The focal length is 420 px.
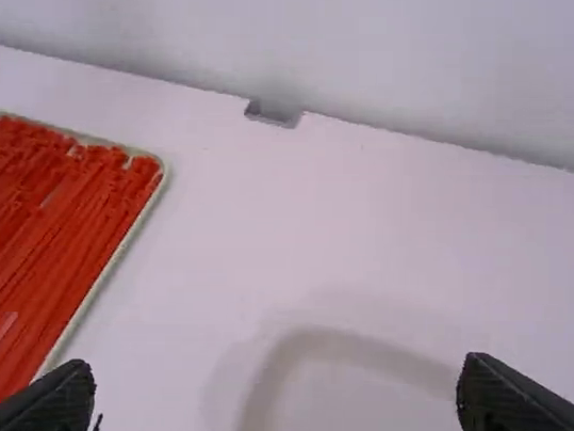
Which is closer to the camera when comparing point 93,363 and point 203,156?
point 93,363

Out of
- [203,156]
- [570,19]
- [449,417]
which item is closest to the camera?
[449,417]

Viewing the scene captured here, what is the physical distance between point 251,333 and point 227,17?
1.098ft

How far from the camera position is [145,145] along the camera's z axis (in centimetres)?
46.5

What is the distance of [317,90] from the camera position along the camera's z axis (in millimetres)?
492

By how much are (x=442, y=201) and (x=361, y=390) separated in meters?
0.205

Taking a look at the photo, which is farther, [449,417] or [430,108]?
[430,108]

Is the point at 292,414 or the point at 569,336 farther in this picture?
the point at 569,336

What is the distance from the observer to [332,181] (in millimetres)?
435

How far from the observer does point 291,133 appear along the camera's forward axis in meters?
0.475

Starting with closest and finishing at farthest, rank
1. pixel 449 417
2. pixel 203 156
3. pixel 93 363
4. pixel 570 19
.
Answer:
pixel 449 417 → pixel 93 363 → pixel 570 19 → pixel 203 156

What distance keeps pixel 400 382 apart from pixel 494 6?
326 millimetres

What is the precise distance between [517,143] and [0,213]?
21.33 inches

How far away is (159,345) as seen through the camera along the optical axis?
1.111 ft

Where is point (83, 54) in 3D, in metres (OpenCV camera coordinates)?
(-0.279, -0.220, 0.566)

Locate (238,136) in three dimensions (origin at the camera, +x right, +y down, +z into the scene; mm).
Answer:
(-56, -89, 474)

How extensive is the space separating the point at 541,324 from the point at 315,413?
7.96 inches

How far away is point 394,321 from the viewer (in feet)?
1.148

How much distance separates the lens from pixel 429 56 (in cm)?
41.9

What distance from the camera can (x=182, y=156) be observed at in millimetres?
457

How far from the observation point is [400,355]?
1.094 ft

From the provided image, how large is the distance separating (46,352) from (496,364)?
13.68 inches

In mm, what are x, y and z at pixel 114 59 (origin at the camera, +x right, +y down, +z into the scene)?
(-231, -209, 555)
